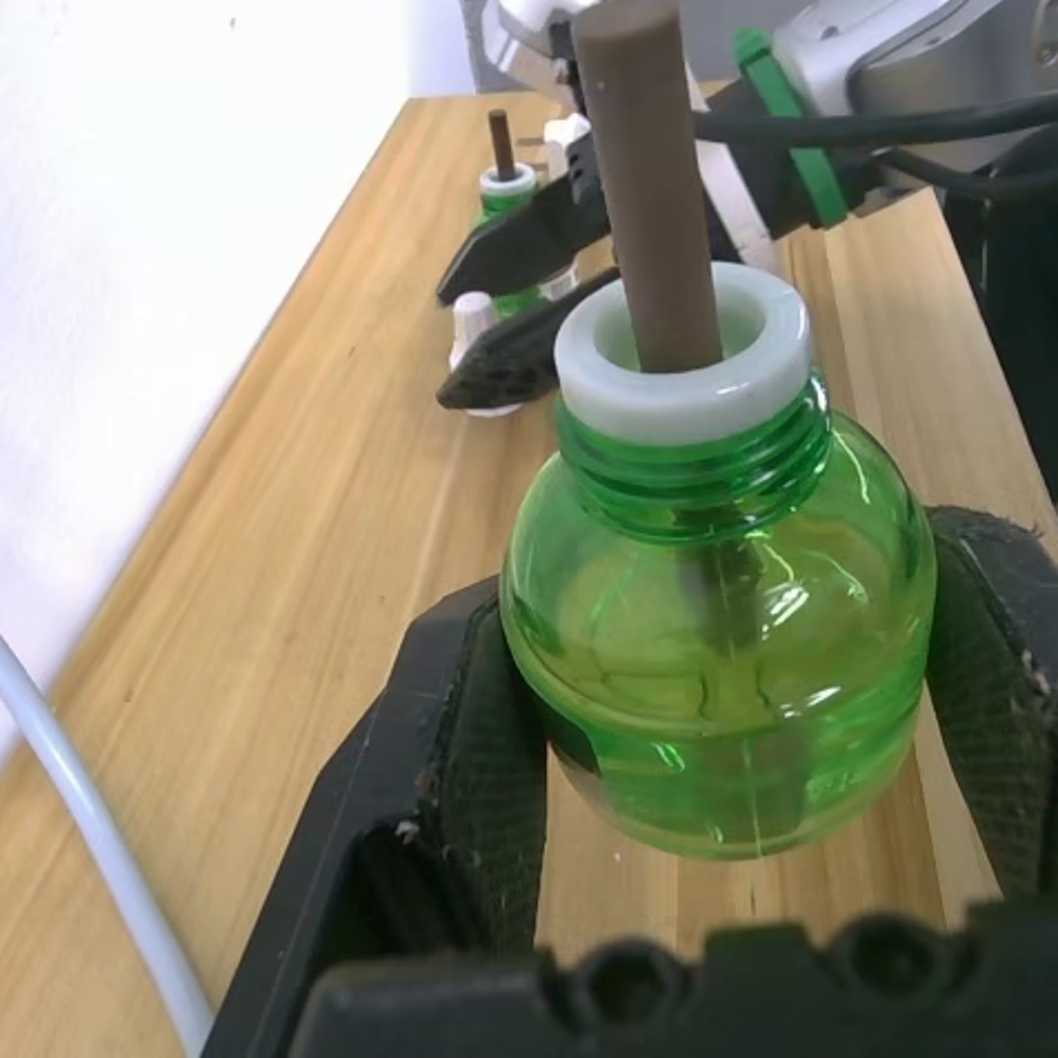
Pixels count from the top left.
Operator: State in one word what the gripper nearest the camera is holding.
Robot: Bottle
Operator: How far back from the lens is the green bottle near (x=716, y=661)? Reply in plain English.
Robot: Measured from the camera, the green bottle near (x=716, y=661) is 7.7 cm away.
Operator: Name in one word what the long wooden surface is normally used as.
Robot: Table
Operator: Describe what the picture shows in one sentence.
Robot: A black gripper holds a green transparent bottle with a white rim and a brown stick in it above a wooden surface, with another robot arm and a similar green bottle behind it.
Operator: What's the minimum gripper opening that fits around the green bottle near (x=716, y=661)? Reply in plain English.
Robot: The real-world width of the green bottle near (x=716, y=661) is close to 4.2 cm.
